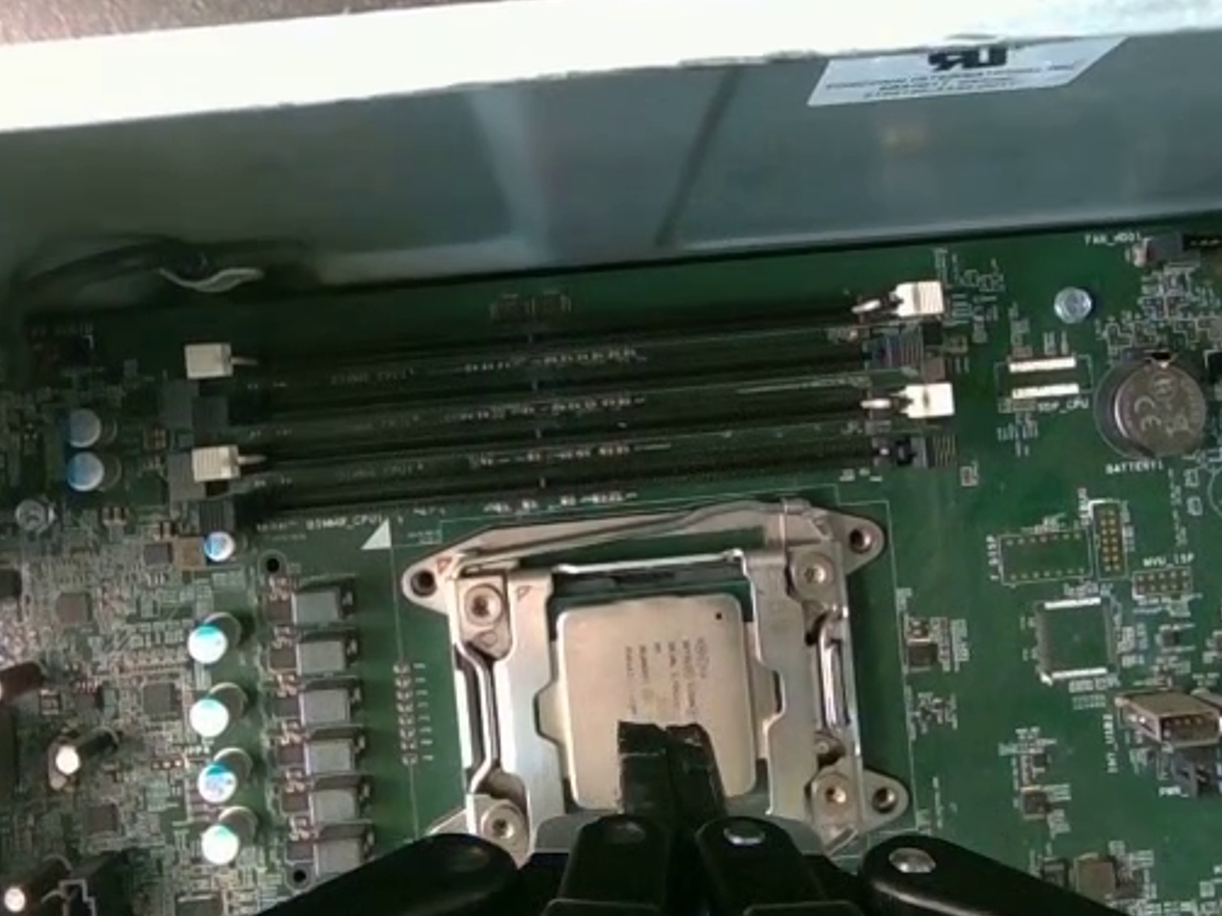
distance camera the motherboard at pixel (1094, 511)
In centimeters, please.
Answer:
20.9 centimeters
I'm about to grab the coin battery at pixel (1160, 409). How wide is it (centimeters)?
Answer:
2.3 centimeters
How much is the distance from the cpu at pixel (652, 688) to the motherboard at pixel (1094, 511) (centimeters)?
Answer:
10.4 centimeters
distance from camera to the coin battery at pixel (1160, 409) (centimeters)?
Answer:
20.4 centimeters
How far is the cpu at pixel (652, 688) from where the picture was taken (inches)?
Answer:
7.8 inches
